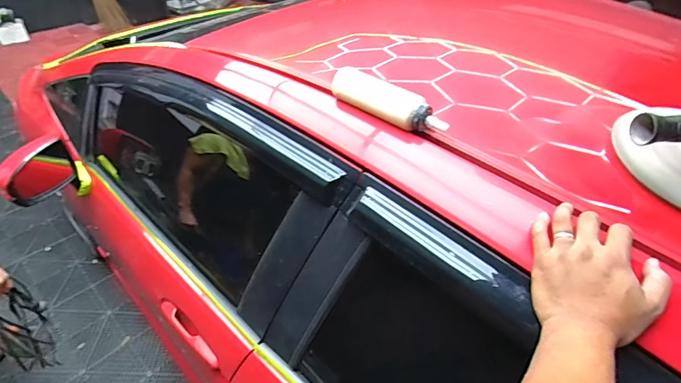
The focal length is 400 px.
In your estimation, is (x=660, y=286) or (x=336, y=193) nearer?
(x=660, y=286)

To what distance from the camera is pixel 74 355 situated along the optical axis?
179.7cm

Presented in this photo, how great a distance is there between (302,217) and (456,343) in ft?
1.003

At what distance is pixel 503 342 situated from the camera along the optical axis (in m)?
0.498

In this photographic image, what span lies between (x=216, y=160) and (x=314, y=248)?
31.81 inches

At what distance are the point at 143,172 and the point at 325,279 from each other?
109.6 centimetres

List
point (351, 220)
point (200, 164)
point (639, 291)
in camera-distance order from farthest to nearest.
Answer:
point (200, 164) → point (351, 220) → point (639, 291)

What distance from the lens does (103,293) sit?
203.4 cm

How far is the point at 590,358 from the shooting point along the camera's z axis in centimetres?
34.6

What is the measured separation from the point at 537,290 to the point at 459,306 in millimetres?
110

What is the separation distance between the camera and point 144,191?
149.7cm

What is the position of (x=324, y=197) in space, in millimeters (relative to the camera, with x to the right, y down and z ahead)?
(-25, 10, 630)

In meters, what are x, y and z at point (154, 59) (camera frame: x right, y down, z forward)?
(-0.765, -0.542, 1.629)

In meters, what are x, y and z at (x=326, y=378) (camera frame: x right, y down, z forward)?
(-0.034, 0.444, 0.942)

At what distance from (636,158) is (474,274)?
11.78 inches

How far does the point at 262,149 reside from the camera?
0.709m

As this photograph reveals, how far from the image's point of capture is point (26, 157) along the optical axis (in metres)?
1.160

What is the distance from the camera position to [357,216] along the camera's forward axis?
587 mm

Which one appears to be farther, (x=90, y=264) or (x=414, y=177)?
(x=90, y=264)

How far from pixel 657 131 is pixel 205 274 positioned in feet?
2.964

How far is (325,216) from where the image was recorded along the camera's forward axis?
64.0cm

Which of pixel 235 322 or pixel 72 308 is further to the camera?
pixel 72 308

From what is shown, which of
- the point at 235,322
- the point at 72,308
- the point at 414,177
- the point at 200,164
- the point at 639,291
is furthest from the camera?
the point at 72,308
